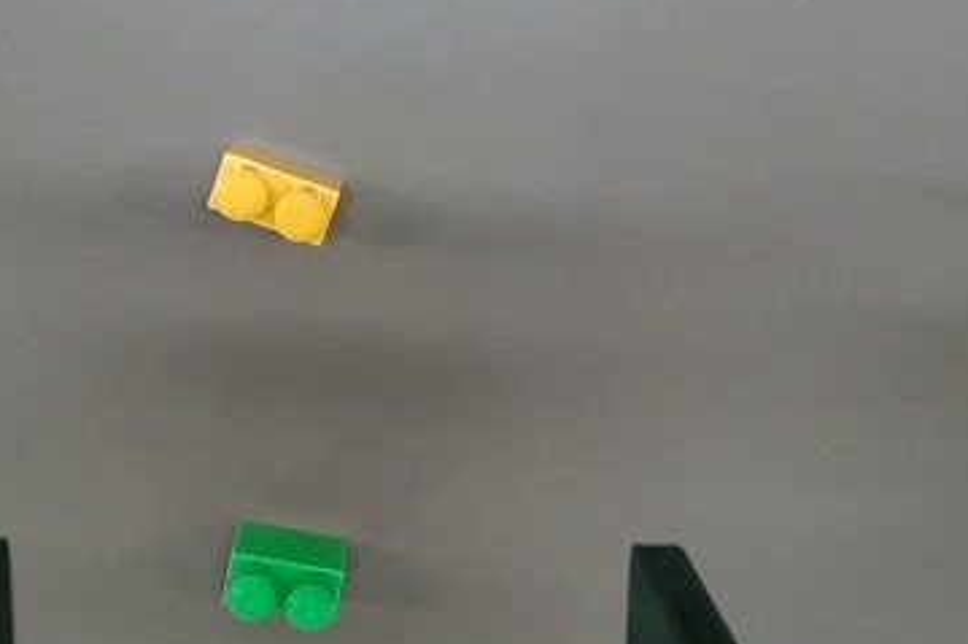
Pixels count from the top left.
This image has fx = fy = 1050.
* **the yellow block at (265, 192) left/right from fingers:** 2.1 in left
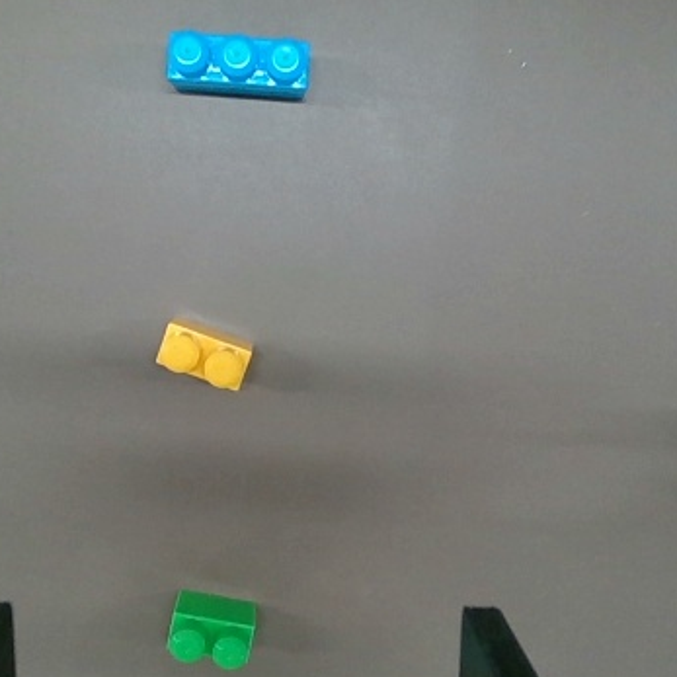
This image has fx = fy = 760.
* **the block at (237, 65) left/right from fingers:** 1.0 in left
